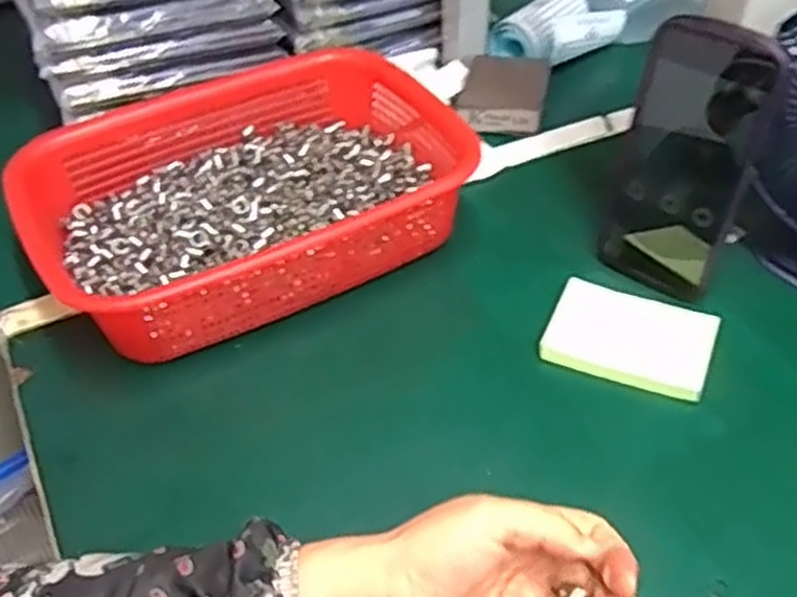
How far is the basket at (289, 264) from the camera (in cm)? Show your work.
Opposite edges: (36, 274), (459, 117)
Real size ≈ 31.3 cm
Apparent size = √((459 - 36)² + (274 - 117)²) = 451 px
Focal length ≈ 810 px
Depth = focal length × real size / apparent size = 810 × 31.3 / 451 = 56.2 cm
